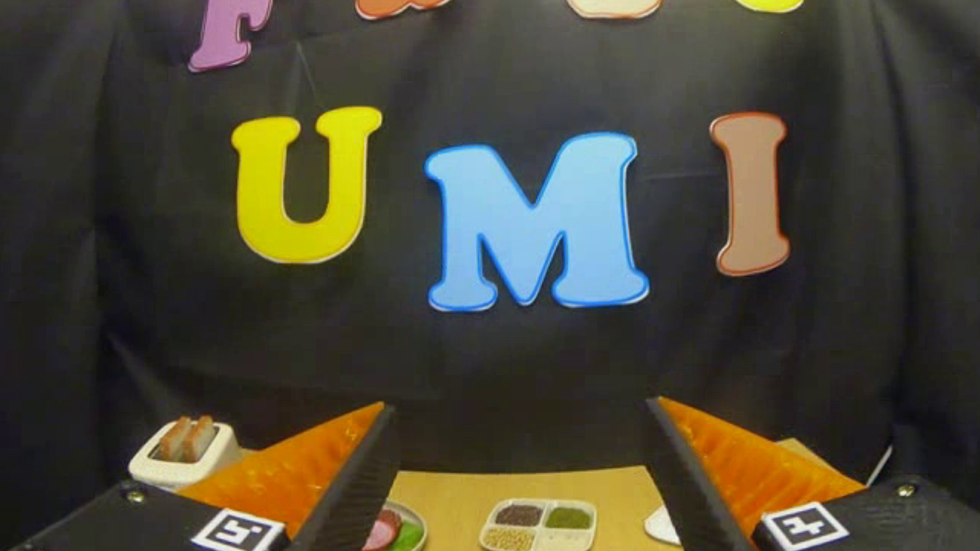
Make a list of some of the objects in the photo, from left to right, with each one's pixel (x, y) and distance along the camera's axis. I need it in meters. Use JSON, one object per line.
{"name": "white divided food tray", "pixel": [222, 449], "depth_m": 0.536}
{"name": "yellow letter U", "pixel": [262, 144], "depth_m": 0.819}
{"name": "blue letter M", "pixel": [581, 205], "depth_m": 0.805}
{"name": "brown letter I", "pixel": [749, 141], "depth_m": 0.805}

